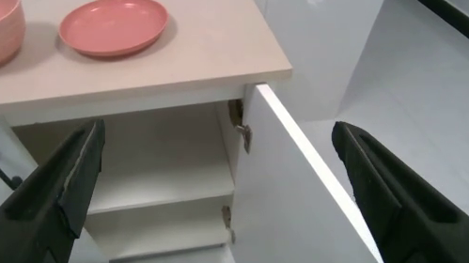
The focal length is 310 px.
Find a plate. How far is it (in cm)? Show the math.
Position in the image: (115, 25)
Endpoints: (60, 26), (164, 26)
Size in pixels = 164 - 60 = 104 px
Real size ≈ 16.8 cm
Depth = focal length * real size / size in pixels = 310 * 16.8 / 104 = 50.1 cm
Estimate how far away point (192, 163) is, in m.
0.802
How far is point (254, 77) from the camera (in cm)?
45.7
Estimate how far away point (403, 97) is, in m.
1.586
